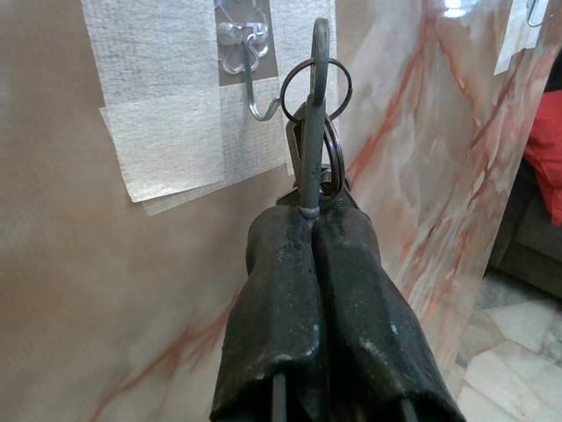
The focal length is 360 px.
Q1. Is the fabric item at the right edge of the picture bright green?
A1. No, the fabric item at the right edge is red.

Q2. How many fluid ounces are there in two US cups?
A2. There are 16 US fluid ounces in two US cups.

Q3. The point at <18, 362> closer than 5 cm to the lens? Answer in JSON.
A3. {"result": false}

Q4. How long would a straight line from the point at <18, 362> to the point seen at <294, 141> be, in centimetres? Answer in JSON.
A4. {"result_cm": 10.2}

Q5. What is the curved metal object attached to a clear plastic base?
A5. It is a wall hook.

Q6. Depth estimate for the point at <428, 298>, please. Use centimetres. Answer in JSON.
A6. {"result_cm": 37.3}

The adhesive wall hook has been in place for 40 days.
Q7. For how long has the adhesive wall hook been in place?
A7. 40 days

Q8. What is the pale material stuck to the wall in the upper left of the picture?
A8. Strips of whitish tape

